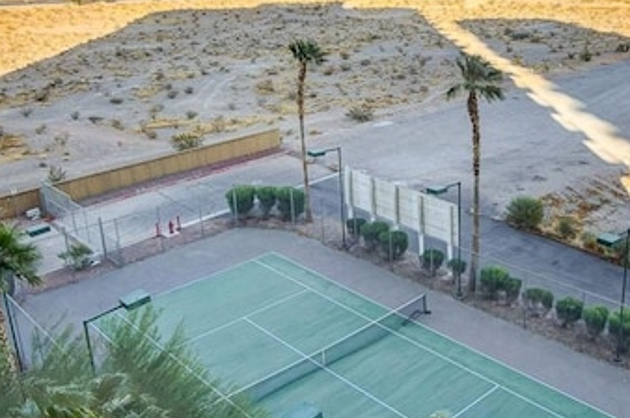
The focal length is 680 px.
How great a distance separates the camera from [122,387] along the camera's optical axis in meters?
11.0

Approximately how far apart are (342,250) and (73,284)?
950 cm

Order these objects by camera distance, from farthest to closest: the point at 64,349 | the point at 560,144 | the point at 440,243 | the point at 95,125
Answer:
the point at 95,125
the point at 560,144
the point at 440,243
the point at 64,349

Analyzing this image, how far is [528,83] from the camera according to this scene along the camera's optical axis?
52664mm

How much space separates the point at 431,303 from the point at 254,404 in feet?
23.4

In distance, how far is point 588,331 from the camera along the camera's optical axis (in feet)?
64.0

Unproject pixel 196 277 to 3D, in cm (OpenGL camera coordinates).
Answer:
(-414, -239, -2583)

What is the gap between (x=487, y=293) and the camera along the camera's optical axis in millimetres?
22324

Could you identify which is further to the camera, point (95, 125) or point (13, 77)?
point (13, 77)

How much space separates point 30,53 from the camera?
7152 centimetres

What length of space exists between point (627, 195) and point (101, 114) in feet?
116

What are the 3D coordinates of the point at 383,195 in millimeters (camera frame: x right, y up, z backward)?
(2560, 532, -25177)

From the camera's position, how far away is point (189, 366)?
14975 mm

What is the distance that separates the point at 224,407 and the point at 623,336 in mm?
11367

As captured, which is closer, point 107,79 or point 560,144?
point 560,144

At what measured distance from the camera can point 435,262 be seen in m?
24.2

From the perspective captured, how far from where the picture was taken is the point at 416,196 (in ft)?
78.3

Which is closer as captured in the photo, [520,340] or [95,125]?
[520,340]

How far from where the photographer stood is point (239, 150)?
37.9 m

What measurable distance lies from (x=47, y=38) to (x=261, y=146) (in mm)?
50482

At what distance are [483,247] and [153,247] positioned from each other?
12.9 m

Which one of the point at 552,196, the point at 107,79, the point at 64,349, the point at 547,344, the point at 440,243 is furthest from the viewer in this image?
the point at 107,79

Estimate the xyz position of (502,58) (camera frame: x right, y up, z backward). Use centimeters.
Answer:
(1800, 1444, -6276)
